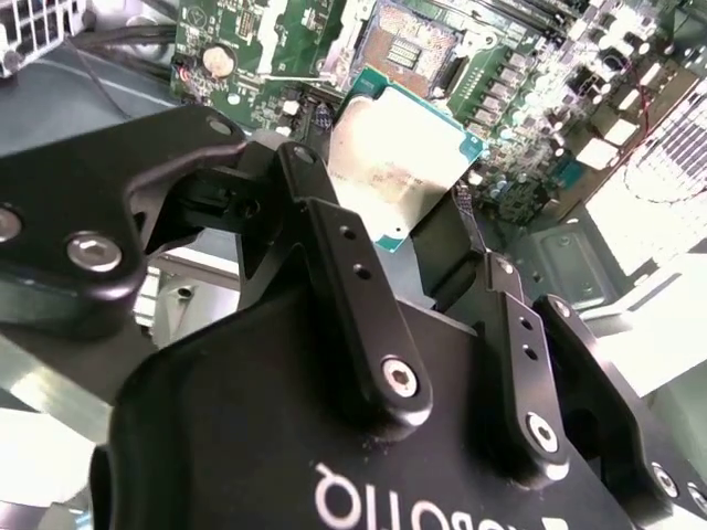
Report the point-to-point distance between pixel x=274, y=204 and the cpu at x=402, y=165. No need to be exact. 53 mm
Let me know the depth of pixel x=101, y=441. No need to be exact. 63 mm
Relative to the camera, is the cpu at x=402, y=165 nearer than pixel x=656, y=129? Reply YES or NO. YES
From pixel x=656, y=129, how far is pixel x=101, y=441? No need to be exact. 338 mm
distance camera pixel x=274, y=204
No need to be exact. 113 mm
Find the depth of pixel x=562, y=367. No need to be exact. 118 mm
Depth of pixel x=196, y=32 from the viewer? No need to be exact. 283 mm
